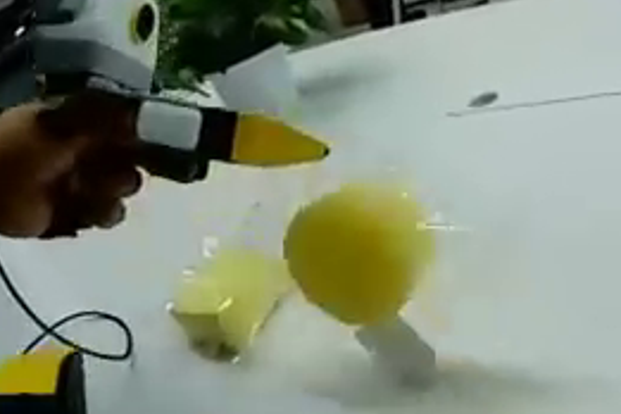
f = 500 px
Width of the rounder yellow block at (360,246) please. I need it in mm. 73
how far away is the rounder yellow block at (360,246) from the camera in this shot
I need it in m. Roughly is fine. 0.24
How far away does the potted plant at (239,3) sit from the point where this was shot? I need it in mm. 816
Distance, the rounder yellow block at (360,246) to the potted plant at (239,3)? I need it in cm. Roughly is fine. 68
